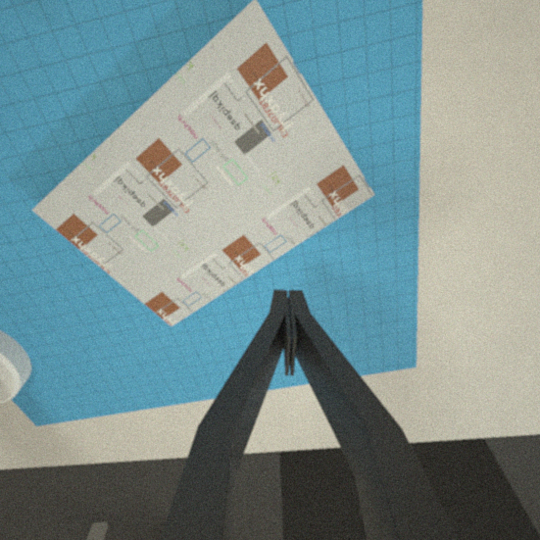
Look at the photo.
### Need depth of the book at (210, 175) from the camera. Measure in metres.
0.216 m

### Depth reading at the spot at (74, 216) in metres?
0.229 m

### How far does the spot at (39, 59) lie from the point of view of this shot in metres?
0.195 m

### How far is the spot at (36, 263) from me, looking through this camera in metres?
0.265 m

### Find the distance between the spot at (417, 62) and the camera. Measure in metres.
0.198 m

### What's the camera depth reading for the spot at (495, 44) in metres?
0.195 m

